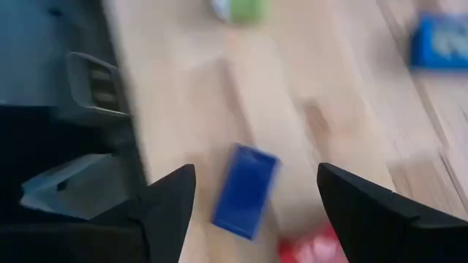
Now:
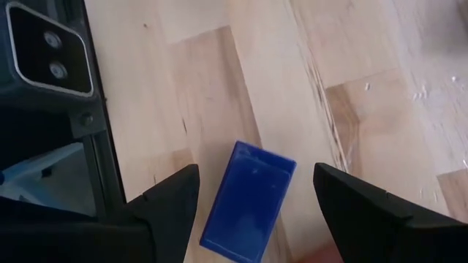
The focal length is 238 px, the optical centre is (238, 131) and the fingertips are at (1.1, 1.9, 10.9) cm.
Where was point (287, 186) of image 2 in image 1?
[274, 177]
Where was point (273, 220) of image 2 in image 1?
[263, 203]
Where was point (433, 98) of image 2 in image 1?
[382, 109]
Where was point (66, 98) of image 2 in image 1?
[113, 118]
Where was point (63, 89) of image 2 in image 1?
[112, 111]
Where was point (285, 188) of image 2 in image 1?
[272, 178]
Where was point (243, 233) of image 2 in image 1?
[244, 213]
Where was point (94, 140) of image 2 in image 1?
[128, 148]
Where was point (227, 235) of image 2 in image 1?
[232, 215]
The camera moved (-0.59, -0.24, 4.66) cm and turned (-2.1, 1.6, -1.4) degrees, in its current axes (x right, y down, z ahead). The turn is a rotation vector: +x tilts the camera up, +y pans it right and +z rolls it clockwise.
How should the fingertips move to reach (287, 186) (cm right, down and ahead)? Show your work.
Match in image 1: (274, 177)
Lens distortion: small
Without the rotation = (274, 177) rotated by (2.1, -1.6, 1.4) degrees = (266, 169)
Shift in x = 266 - 287 = -21 px
Pixels from centre = 266 - 238 = 28 px
Depth = (focal length × move right - pixels from centre × move ahead) / shift = (238 × (-0.59) - 28 × 4.66) / (-21) = (-140.42 - 130.48) / (-21) = -270.9 / (-21) = 12.9 cm
Right of the camera = (x - centre x) × depth / focal length = (287 - 238) × 12.9 / 238 = 2.7 cm
Down from the camera = (y - centre y) × depth / focal length = (186 - 131) × 12.9 / 238 = 3.0 cm
From the fingertips = (right, down, depth) - fingertips = (2.7, 3.0, 12.9) - (1.1, 1.9, 10.9) = (1.6, 1.1, 2.0) cm
Between the fingers? maybe
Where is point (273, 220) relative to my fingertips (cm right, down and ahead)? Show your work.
Match in image 1: (263, 203)
Lens distortion: small
Without the rotation = (263, 203) rotated by (2.1, -1.6, 1.4) degrees = (254, 194)
Shift in y = 194 - 220 = -26 px
Pixels from centre = 194 - 131 = 63 px
Depth = (focal length × move down - pixels from centre × move ahead) / shift = (238 × (-0.24) - 63 × 4.66) / (-26) = (-57.12 - 293.58) / (-26) = -350.7 / (-26) = 13.5 cm
Right of the camera = (x - centre x) × depth / focal length = (273 - 238) × 13.5 / 238 = 2.0 cm
Down from the camera = (y - centre y) × depth / focal length = (220 - 131) × 13.5 / 238 = 5.0 cm
From the fingertips = (right, down, depth) - fingertips = (2.0, 5.0, 13.5) - (1.1, 1.9, 10.9) = (0.9, 3.1, 2.6) cm
Between the fingers? no
